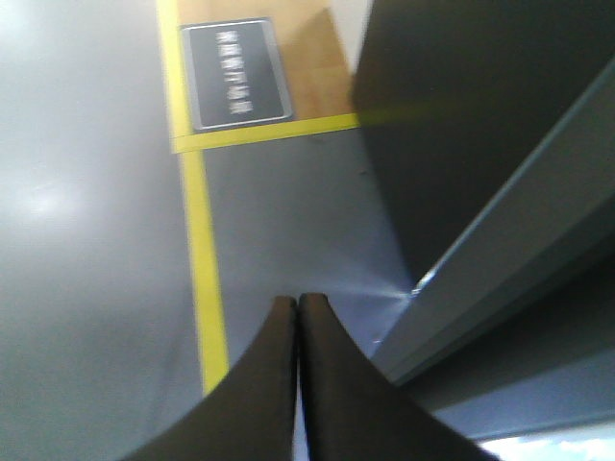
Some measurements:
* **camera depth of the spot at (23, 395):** 96.9 centimetres.
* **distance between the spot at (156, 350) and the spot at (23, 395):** 26.9 centimetres.
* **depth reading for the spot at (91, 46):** 150.3 centimetres.
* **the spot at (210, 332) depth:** 104.4 centimetres.
